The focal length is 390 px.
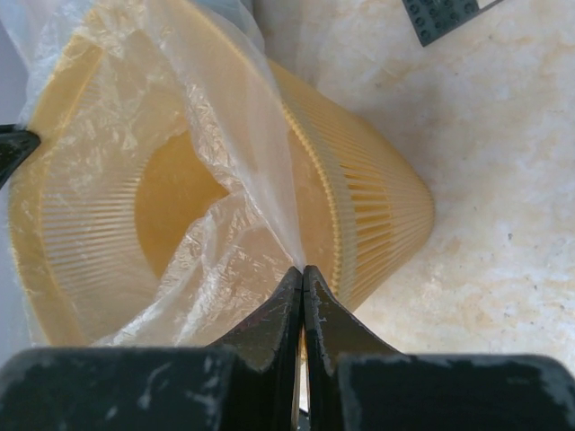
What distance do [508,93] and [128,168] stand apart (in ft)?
1.22

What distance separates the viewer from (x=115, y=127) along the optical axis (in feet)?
1.01

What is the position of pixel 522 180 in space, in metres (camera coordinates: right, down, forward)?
(0.238, -0.036, 0.376)

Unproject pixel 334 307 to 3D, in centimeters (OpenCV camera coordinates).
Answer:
(1.2, 2.4, 9.9)

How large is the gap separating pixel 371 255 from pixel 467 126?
271mm

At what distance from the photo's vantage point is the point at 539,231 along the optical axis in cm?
37.0

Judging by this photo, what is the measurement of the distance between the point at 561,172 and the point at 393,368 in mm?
419

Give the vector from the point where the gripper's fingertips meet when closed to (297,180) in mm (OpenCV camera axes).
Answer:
(-2, -37, 17)

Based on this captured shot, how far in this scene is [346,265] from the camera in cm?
17.4

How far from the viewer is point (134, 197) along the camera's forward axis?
36.1 cm

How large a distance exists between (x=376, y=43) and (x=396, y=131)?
10.8 cm

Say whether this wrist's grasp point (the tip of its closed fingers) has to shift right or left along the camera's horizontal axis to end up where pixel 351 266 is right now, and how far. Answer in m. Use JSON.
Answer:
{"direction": "right", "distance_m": 0.024}

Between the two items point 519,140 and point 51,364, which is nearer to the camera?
point 51,364

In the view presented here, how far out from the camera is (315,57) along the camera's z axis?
49.5 centimetres

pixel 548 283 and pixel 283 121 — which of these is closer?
pixel 283 121

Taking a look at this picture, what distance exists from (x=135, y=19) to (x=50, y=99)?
0.09 meters

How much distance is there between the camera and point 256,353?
71 millimetres

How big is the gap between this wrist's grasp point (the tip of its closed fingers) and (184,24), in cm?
14.4

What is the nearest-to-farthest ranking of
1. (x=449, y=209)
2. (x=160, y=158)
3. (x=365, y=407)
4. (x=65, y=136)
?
(x=365, y=407) → (x=65, y=136) → (x=160, y=158) → (x=449, y=209)

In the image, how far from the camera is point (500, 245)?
0.39 meters

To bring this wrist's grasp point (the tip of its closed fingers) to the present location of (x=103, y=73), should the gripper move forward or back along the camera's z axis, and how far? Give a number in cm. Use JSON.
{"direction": "forward", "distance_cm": 12.8}

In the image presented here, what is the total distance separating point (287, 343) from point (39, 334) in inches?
11.16

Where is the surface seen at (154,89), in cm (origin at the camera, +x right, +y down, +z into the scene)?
(-9.7, -9.3, 29.3)

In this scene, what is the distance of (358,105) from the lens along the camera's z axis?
1.534ft

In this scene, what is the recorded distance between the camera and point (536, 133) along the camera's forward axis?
36.7cm

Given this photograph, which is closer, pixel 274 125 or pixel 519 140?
pixel 274 125

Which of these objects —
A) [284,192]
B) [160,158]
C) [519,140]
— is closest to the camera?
[284,192]
